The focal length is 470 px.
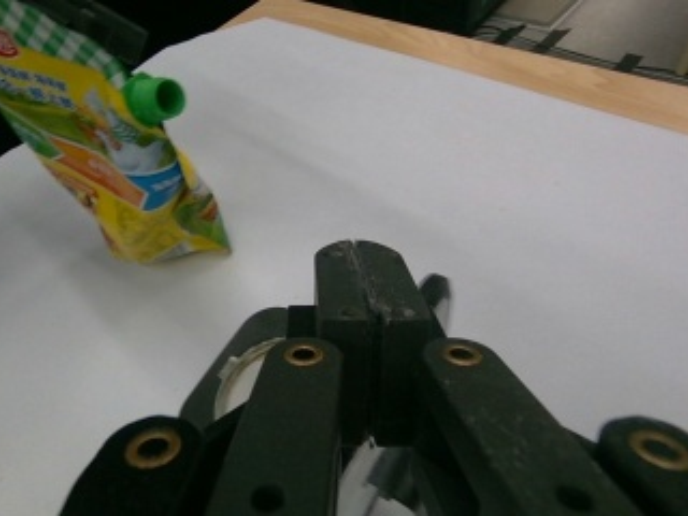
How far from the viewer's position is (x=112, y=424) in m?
0.278

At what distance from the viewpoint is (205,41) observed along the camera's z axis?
0.554m

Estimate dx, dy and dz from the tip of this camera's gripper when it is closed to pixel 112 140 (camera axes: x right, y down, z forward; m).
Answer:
(-0.116, -0.064, 0.111)

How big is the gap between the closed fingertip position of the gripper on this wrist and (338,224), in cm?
23.6

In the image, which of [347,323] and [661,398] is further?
[661,398]

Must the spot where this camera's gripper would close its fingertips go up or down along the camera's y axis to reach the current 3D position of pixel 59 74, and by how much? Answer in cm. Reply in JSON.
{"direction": "up", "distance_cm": 9.1}

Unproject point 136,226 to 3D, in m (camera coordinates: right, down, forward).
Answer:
(-0.125, -0.019, 0.275)

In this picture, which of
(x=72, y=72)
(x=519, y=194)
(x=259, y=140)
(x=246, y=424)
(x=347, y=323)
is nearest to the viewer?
(x=246, y=424)

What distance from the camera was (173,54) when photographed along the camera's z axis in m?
0.547

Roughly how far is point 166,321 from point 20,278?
0.151 m

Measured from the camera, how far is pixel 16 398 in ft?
0.983

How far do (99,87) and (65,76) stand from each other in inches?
0.80

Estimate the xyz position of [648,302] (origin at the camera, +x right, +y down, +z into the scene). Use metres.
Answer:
(0.171, 0.025, 0.272)

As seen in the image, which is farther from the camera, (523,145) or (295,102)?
(295,102)

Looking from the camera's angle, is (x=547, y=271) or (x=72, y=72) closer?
(x=72, y=72)

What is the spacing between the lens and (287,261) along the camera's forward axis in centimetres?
33.3

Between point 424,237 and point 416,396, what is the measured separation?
0.837ft

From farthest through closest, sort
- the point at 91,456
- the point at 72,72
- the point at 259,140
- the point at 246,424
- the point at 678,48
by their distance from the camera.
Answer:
1. the point at 678,48
2. the point at 259,140
3. the point at 91,456
4. the point at 72,72
5. the point at 246,424

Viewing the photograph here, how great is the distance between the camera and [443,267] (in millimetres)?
308

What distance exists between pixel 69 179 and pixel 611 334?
1.078 feet

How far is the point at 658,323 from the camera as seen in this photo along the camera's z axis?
0.866 ft

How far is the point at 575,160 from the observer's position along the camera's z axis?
1.133 ft

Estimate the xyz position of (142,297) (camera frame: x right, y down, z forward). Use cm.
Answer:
(-14.7, 2.9, 33.4)

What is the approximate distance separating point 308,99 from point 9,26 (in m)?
0.281

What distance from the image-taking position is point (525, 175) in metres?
0.345

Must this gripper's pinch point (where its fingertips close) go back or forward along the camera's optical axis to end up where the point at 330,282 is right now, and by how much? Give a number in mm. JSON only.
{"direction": "back", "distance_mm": 22}

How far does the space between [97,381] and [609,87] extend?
458mm
